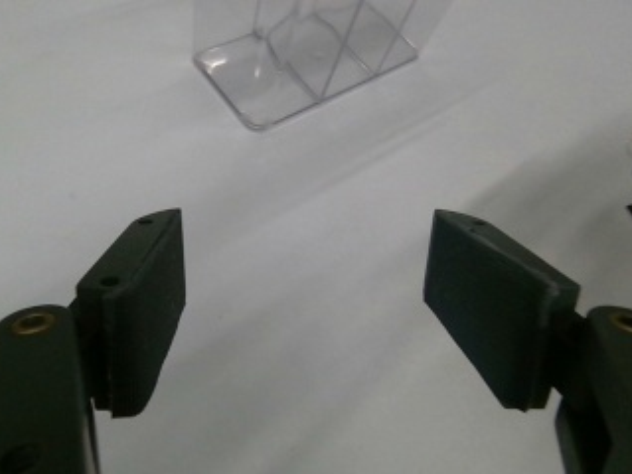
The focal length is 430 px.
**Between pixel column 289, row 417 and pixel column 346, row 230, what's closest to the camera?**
Pixel column 289, row 417, I think.

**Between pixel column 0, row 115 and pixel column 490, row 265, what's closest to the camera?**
Pixel column 490, row 265, I think.

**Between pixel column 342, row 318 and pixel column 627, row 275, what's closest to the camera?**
Pixel column 342, row 318, I think.

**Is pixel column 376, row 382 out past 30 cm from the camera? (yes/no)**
No.

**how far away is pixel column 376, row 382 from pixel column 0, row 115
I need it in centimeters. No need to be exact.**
Close to 20 cm.

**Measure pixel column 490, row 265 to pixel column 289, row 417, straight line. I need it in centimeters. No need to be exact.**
Approximately 10 cm.

